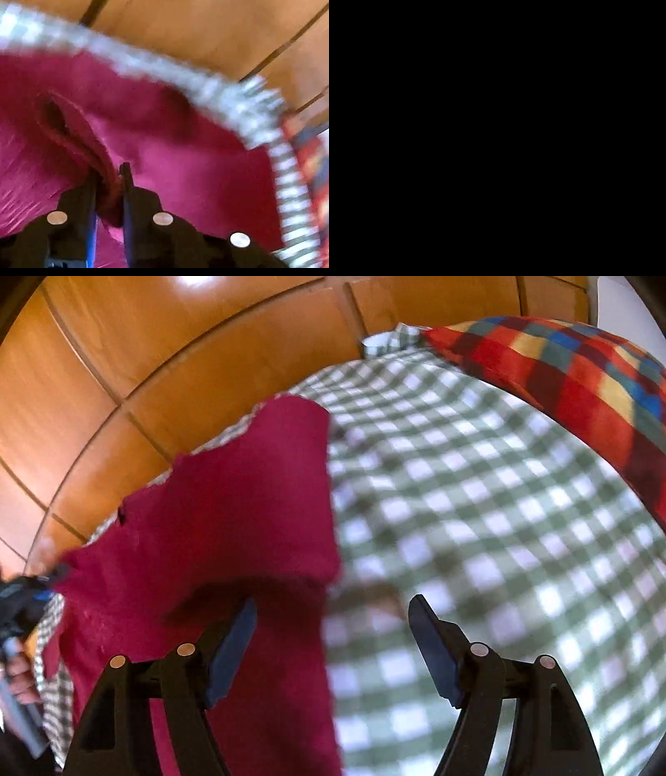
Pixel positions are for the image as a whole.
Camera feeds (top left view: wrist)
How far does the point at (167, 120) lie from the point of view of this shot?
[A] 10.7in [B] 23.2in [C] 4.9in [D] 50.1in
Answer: [A] 10.7in
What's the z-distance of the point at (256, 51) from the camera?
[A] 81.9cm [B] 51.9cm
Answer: [B] 51.9cm
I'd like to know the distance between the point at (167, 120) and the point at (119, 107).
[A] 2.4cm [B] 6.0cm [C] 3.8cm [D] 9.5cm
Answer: [B] 6.0cm
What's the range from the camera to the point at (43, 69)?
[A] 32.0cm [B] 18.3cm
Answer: [B] 18.3cm
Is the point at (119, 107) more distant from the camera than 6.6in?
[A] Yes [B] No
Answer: [A] Yes
